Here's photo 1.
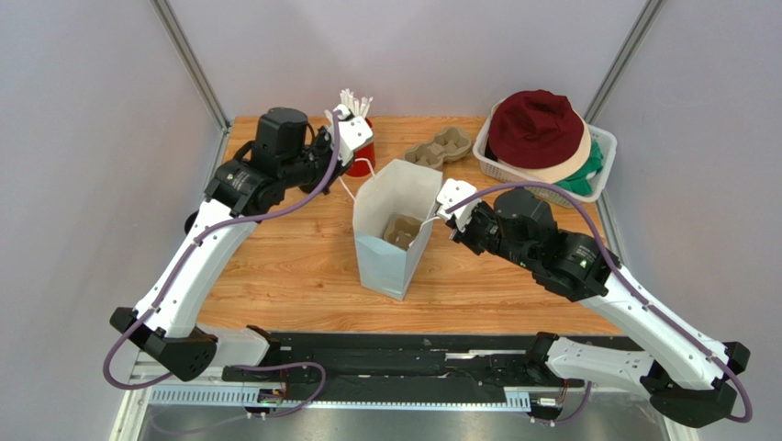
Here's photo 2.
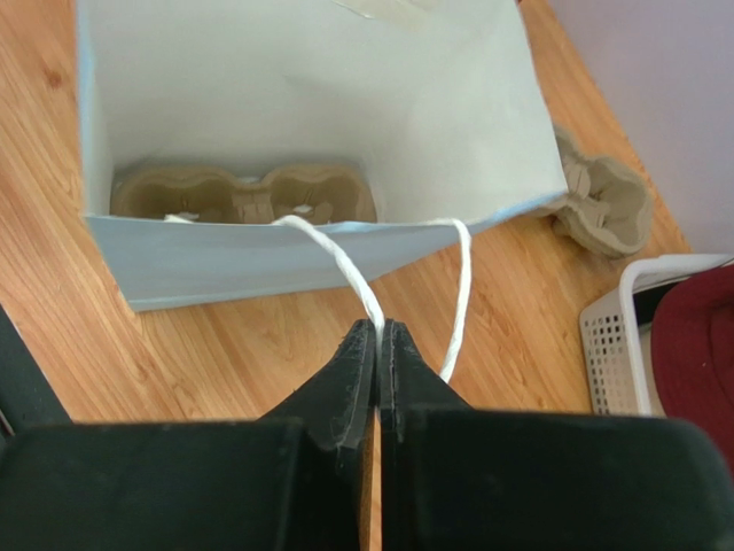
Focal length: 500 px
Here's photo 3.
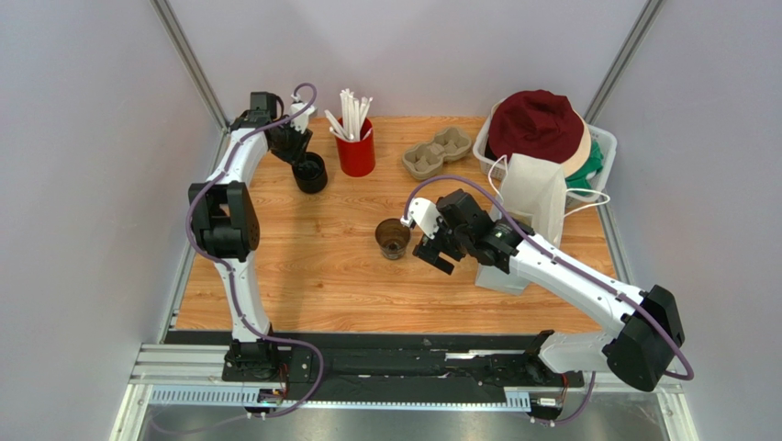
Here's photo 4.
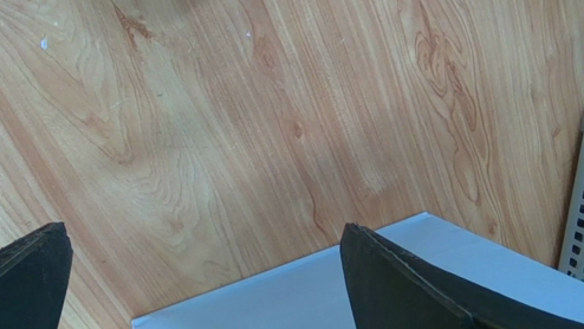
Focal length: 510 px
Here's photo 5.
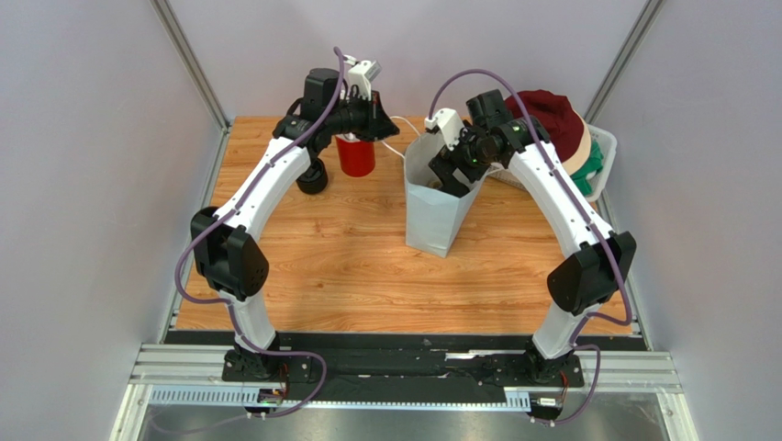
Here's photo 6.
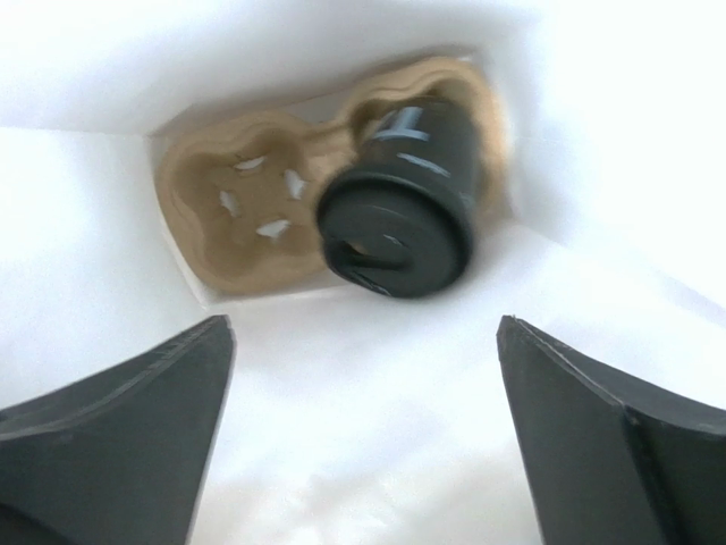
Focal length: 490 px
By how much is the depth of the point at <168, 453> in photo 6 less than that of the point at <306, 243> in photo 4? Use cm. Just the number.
22.8
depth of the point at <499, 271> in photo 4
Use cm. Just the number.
28.6
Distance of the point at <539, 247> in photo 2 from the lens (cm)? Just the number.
56.5
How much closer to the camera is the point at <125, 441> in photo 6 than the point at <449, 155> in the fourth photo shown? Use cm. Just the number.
28.1
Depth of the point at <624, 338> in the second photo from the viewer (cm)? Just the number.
47.0
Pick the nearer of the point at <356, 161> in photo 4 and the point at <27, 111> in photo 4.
point at <27, 111> in photo 4
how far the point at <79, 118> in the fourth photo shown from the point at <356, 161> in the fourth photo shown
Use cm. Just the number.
17.2
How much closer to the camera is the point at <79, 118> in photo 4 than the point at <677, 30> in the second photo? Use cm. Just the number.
29.6
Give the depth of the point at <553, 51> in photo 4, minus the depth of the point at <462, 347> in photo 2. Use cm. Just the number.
-12.0
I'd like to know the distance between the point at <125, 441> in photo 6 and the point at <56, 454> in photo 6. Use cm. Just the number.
1.9
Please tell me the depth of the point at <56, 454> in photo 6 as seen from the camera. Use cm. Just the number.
6.7
